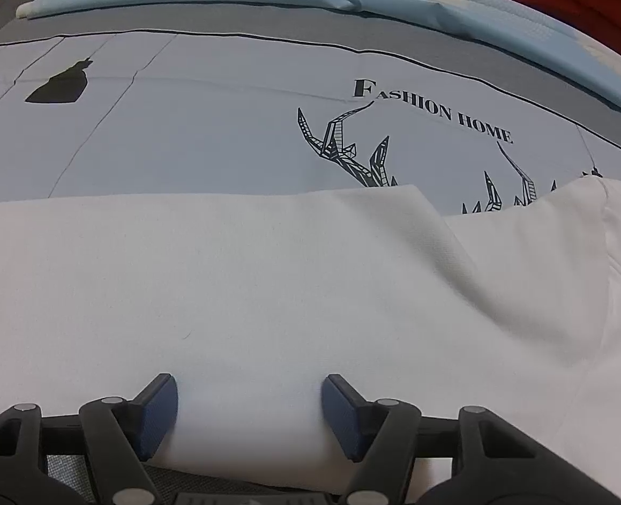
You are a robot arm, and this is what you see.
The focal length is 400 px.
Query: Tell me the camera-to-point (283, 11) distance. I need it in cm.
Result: 36 centimeters
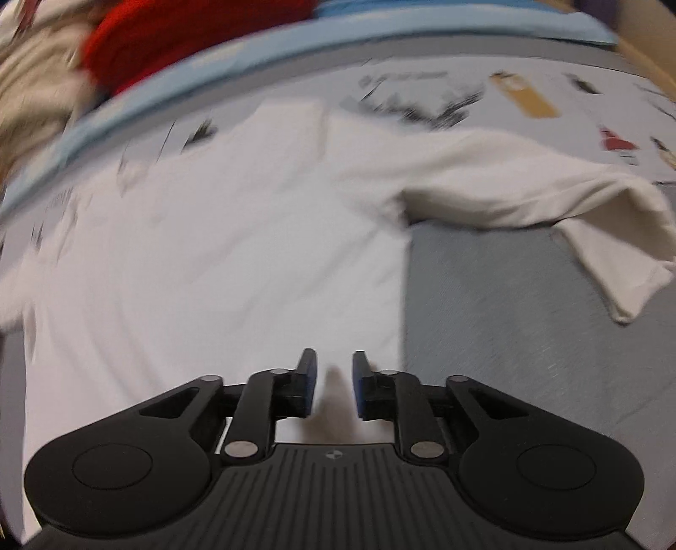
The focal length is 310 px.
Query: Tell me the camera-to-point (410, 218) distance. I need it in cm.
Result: 29 centimeters
